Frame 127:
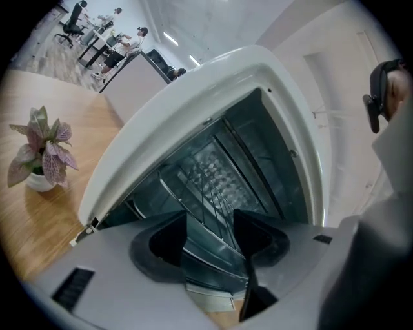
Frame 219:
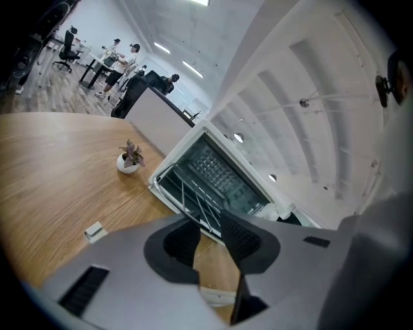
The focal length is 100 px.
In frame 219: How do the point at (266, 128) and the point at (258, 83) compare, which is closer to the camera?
The point at (258, 83)
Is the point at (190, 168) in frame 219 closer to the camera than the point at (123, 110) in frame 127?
No
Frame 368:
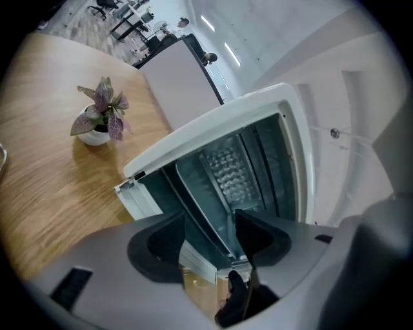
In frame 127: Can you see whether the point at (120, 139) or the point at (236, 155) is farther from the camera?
The point at (236, 155)
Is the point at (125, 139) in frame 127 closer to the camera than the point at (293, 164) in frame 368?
Yes
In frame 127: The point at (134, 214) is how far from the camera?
Around 12.1 cm
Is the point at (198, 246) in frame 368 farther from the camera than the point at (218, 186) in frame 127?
No
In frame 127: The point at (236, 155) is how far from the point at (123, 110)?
Around 45.1 cm
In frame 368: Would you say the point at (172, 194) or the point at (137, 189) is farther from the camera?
The point at (172, 194)
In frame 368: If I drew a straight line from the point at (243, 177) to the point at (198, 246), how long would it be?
Around 27.7 cm
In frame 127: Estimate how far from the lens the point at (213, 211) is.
Around 32.0 cm
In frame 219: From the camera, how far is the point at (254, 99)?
Around 316.6 cm
